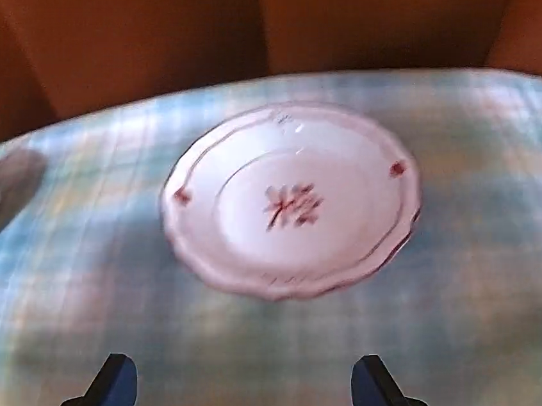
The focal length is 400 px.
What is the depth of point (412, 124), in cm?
31.1
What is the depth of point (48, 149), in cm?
39.7
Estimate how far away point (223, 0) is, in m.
0.30
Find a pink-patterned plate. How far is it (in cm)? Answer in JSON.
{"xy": [294, 199], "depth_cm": 28.3}
